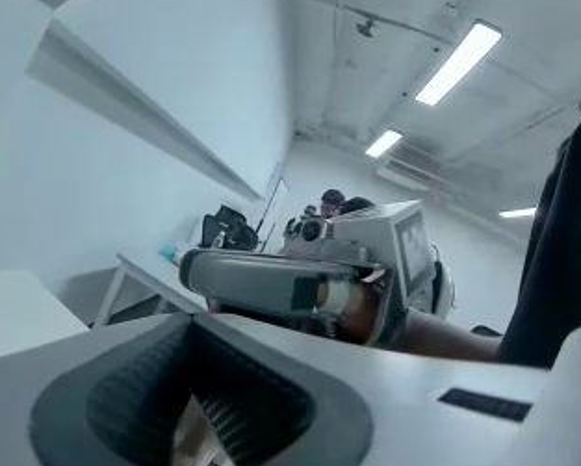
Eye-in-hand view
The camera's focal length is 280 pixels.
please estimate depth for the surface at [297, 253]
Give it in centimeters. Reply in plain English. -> The surface at [297, 253] lies at roughly 25 cm from the camera.
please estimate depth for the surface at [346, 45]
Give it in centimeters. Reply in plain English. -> The surface at [346, 45] lies at roughly 244 cm from the camera.
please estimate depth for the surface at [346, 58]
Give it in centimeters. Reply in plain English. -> The surface at [346, 58] lies at roughly 265 cm from the camera.
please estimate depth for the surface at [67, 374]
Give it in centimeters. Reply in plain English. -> The surface at [67, 374] lies at roughly 5 cm from the camera.
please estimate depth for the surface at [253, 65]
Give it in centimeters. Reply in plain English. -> The surface at [253, 65] lies at roughly 158 cm from the camera.
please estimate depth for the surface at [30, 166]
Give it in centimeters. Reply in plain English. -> The surface at [30, 166] lies at roughly 54 cm from the camera.
